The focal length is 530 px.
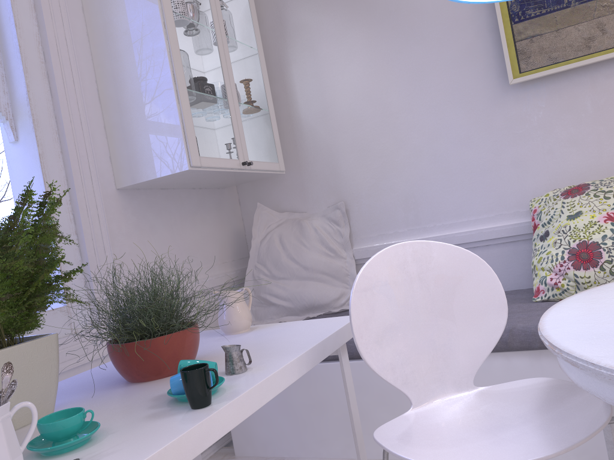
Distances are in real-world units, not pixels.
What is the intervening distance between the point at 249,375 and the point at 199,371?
8.3 inches

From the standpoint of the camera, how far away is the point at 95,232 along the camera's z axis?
2088mm

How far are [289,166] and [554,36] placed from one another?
4.64ft

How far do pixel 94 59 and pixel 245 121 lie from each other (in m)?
0.69

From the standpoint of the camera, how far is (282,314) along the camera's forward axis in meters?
2.67

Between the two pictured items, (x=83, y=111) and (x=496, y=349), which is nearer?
(x=496, y=349)

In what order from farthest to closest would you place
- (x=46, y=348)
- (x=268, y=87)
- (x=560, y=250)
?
(x=268, y=87) > (x=560, y=250) > (x=46, y=348)

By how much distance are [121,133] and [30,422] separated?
135 cm

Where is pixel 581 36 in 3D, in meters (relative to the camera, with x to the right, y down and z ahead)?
(1.16, -0.82, 2.25)

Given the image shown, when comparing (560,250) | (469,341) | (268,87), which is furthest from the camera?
(268,87)

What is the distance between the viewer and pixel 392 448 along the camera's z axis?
1.08 meters

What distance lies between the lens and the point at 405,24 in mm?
2616

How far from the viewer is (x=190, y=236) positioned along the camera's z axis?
263 cm

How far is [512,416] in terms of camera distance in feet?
3.87

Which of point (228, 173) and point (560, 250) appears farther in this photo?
point (228, 173)

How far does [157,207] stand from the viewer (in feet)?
8.05

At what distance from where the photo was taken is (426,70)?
8.50 feet

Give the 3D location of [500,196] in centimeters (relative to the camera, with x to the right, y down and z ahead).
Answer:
(91, -16, 249)

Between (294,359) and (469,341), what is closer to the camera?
(294,359)

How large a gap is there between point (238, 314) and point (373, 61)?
1.57 metres

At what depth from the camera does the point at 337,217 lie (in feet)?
9.21

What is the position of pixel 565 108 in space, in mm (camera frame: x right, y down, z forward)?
(1142, -540, 2352)

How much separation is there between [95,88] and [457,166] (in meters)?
1.67
